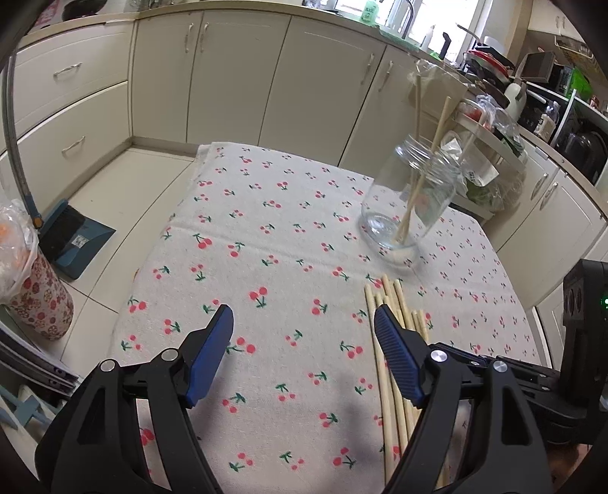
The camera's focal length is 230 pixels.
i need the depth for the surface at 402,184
Looks like 20.0 centimetres.
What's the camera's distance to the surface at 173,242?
Maybe 17.7 centimetres.
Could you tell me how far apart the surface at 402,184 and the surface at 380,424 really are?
Roughly 20.2 centimetres.
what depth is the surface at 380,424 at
Maybe 12.3 centimetres.
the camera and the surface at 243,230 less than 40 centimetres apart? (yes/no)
yes
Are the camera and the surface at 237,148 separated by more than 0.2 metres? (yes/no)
yes
